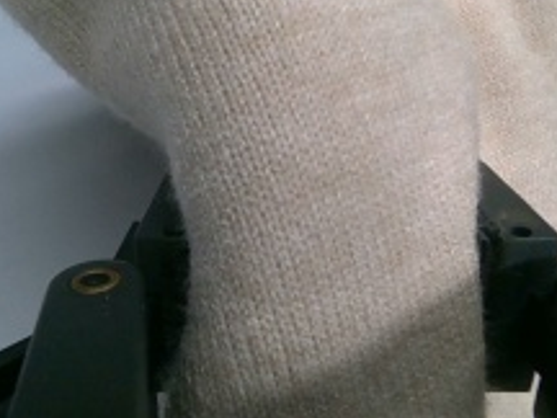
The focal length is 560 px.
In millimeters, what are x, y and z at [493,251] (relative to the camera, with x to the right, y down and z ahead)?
(30, 6, 79)

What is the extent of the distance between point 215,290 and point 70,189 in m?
0.112

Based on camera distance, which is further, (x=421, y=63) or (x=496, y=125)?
(x=496, y=125)

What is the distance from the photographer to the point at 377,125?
0.072 meters

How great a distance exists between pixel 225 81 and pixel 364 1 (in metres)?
0.022

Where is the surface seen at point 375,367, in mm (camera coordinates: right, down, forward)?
(13, 20, 73)

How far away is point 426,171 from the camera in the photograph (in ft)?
0.247

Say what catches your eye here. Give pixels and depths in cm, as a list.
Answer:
- knit [323, 205]: 7.1 cm

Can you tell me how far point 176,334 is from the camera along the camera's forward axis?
78 millimetres

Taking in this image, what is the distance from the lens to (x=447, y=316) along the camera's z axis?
0.075 metres

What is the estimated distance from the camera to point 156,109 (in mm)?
72

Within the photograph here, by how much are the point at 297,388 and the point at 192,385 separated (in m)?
0.014

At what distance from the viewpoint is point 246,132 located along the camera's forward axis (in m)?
0.069

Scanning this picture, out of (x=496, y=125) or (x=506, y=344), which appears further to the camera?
(x=496, y=125)

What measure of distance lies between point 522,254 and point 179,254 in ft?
0.156

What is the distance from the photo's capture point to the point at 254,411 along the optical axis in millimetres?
73

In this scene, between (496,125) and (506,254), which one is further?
(496,125)

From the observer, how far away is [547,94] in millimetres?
135
